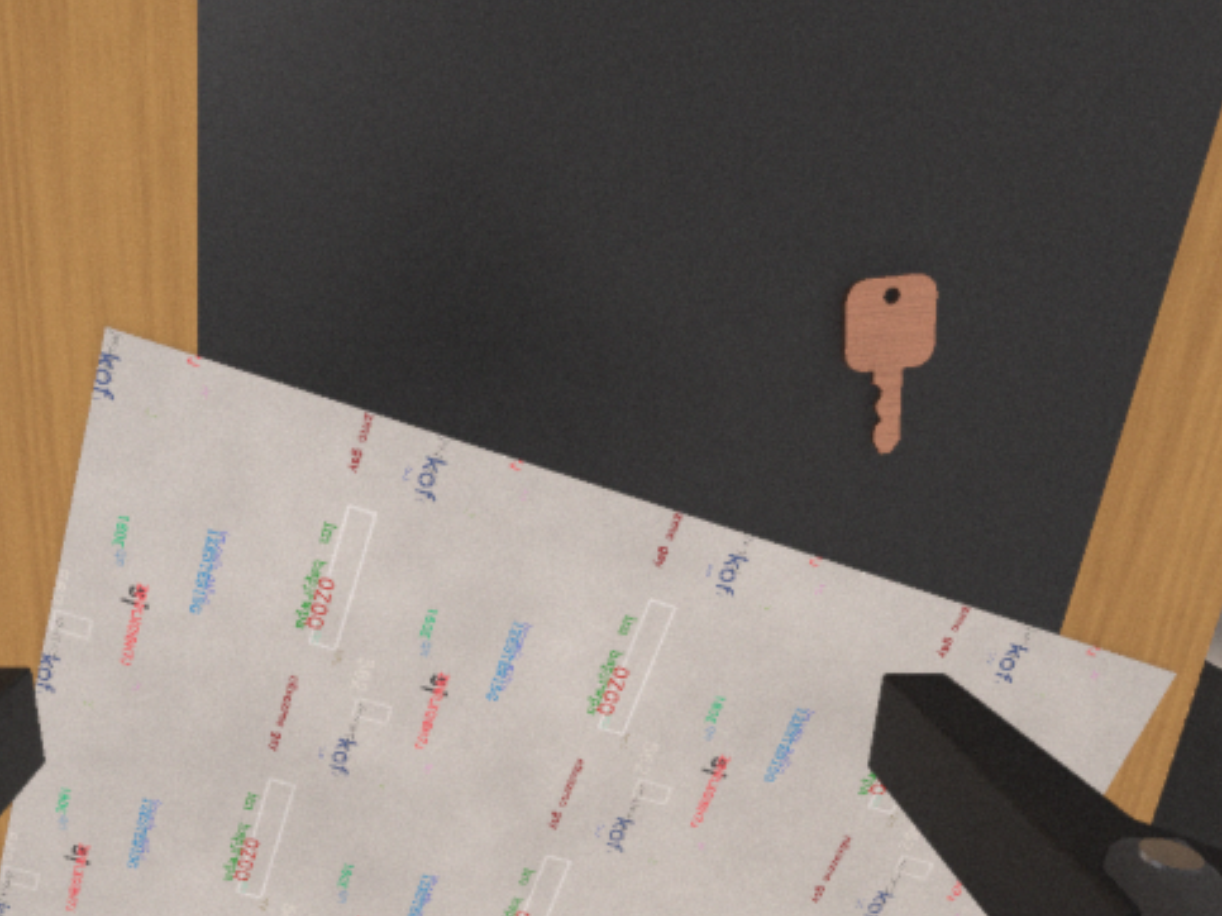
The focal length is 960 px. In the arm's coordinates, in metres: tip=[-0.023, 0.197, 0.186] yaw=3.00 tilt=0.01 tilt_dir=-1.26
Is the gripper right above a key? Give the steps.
Key: at (886, 340)
Spot straight below the gripper: (464, 496)
Offset right in the picture ≈ 0.102 m
Offset up in the picture ≈ 0.041 m
Picture right, in the arm's axes = (cos(yaw), sin(yaw)) = (cos(3.00), sin(3.00)) = (-0.990, 0.141)
Picture up, in the arm's axes = (-sin(yaw), cos(yaw)) = (-0.141, -0.990)
Move = offset right × picture right + offset up × picture up = 0.102 × (-0.990, 0.141) + 0.041 × (-0.141, -0.990) = (-0.107, -0.026) m
Target = tip + move = (-0.023, 0.197) + (-0.107, -0.026) = (-0.130, 0.171) m
Distance to move = √((-0.107)² + (-0.026)²) = 0.110 m
Lined up (within 0.02 m)? 0.110 ≥ 0.02, so no
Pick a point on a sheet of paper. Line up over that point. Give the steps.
Sheet of paper: at (497, 788)
Spot straight below the gripper: (464, 496)
Offset right in the picture ≈ 0.010 m
Offset up in the picture ≈ -0.084 m
Picture right, in the arm's axes = (cos(yaw), sin(yaw)) = (cos(3.00), sin(3.00)) = (-0.990, 0.141)
Picture up, in the arm's axes = (-sin(yaw), cos(yaw)) = (-0.141, -0.990)
Move = offset right × picture right + offset up × picture up = 0.010 × (-0.990, 0.141) + (-0.084) × (-0.141, -0.990) = (0.002, 0.085) m
Target = tip + move = (-0.023, 0.197) + (0.002, 0.085) = (-0.021, 0.282) m
Distance to move = √(0.002² + 0.085²) = 0.085 m
Lined up already (within 0.02 m)? 0.085 ≥ 0.02, so no
